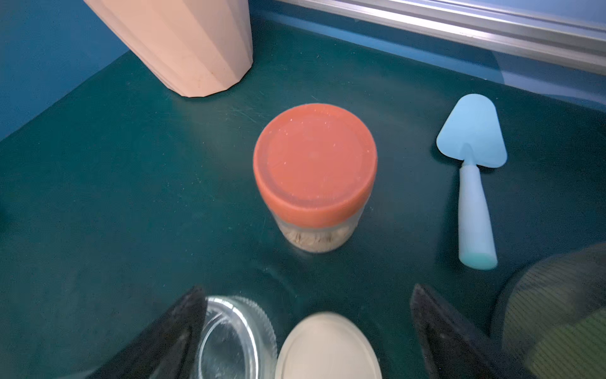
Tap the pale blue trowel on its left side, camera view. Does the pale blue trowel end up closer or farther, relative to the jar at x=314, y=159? farther
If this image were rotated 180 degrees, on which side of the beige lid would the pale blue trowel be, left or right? left
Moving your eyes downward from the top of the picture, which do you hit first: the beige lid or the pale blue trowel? the pale blue trowel
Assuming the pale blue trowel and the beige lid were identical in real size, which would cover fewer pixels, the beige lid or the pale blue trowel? the pale blue trowel
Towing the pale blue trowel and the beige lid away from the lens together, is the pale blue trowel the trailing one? no
